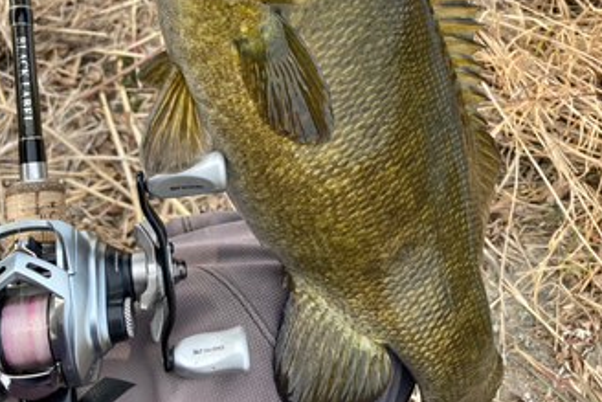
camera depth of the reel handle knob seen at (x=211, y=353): 0.343m
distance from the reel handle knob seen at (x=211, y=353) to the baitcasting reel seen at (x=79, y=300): 0.066m
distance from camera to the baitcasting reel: 0.303m
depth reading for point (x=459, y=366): 0.388m
